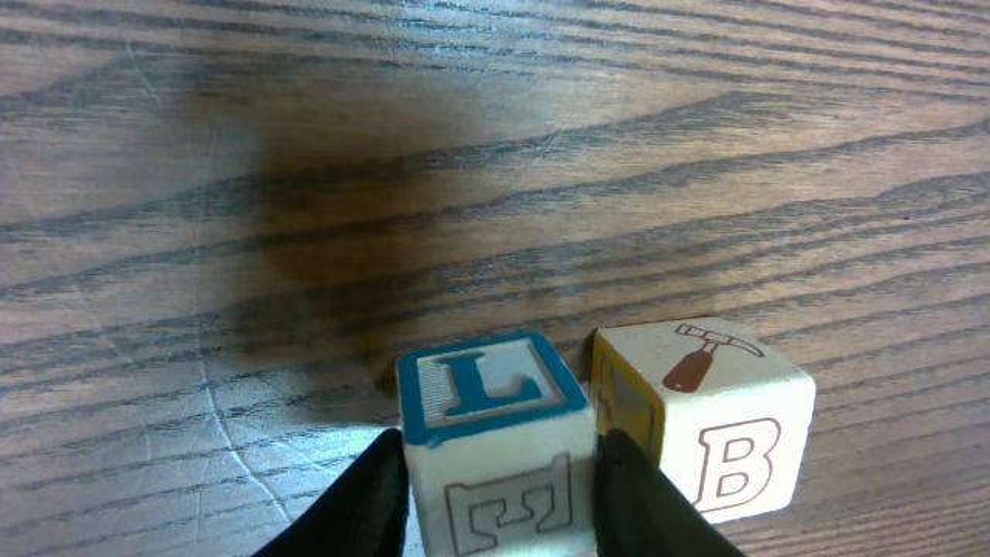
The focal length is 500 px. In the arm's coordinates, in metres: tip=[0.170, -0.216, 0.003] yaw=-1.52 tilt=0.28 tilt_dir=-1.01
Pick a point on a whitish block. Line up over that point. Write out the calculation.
Whitish block: at (492, 404)
Going straight down, the gripper lands at: (491, 457)
Error right in the image ≈ -0.003 m
Error up in the image ≈ 0.019 m
Image right, in the arm's axes = (cos(yaw), sin(yaw)) = (cos(-1.52), sin(-1.52)) = (0.051, -0.999)
Image up, in the arm's axes = (-sin(yaw), cos(yaw)) = (0.999, 0.051)
Move = error right · image right + error up · image up = -0.003 · (0.051, -0.999) + 0.019 · (0.999, 0.051) = (0.019, 0.004) m
Target = tip + move = (0.170, -0.216) + (0.019, 0.004) = (0.189, -0.212) m
Length of the move = √(0.019² + 0.004²) = 0.019 m
Lined up to begin with (within 0.02 m)? 0.019 < 0.02, so yes
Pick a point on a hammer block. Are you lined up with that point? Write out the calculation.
Hammer block: at (703, 393)
Going straight down, the gripper lands at: (491, 457)
Error right in the image ≈ 0.032 m
Error up in the image ≈ 0.018 m
Image right, in the arm's axes = (cos(yaw), sin(yaw)) = (cos(-1.52), sin(-1.52)) = (0.051, -0.999)
Image up, in the arm's axes = (-sin(yaw), cos(yaw)) = (0.999, 0.051)
Move = error right · image right + error up · image up = 0.032 · (0.051, -0.999) + 0.018 · (0.999, 0.051) = (0.020, -0.031) m
Target = tip + move = (0.170, -0.216) + (0.020, -0.031) = (0.190, -0.247) m
Length of the move = √(0.020² + (-0.031)²) = 0.037 m
Lined up (within 0.02 m)? 0.037 ≥ 0.02, so no
